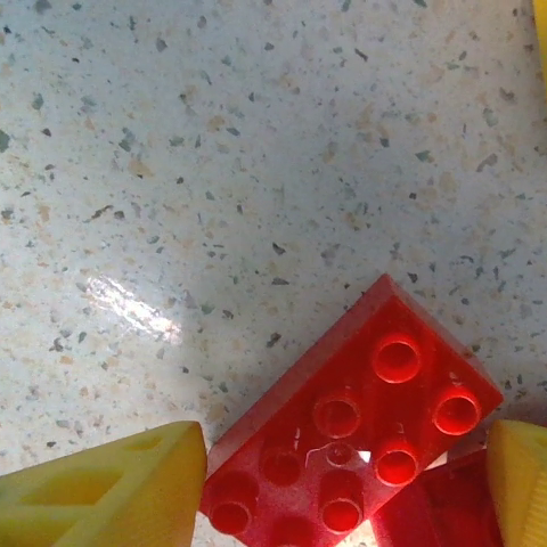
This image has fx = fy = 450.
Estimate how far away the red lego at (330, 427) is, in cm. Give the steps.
True size ≈ 3.4 cm
Edge pixels: (281, 378), (395, 493)
Apparent size = √((395 − 281)² + (493 − 378)²) = 162 px
Distance = focal length × true size ÷ apparent size = 450 × 3.4 ÷ 162 = 9.4 cm
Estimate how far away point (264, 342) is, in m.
0.106
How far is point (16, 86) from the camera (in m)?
0.092
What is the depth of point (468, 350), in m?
0.105
